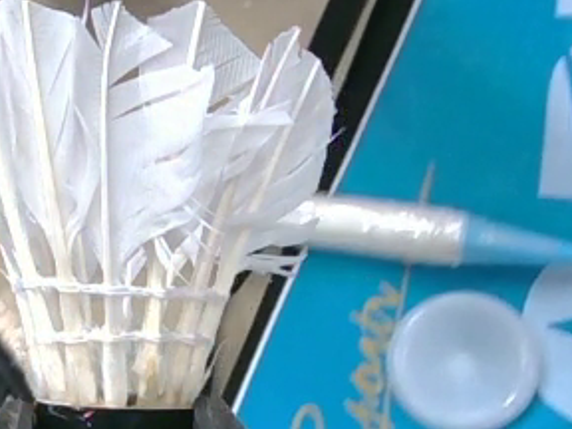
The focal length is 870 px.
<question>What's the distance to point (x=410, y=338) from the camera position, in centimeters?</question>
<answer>41.0 cm</answer>
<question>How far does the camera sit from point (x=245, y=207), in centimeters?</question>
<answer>13.1 cm</answer>
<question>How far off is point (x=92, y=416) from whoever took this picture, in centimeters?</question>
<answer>12.5 cm</answer>
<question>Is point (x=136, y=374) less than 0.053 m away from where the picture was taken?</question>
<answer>Nope</answer>
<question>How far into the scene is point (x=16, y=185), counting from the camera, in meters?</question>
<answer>0.121 m</answer>
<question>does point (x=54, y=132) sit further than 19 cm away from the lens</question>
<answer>Nope</answer>
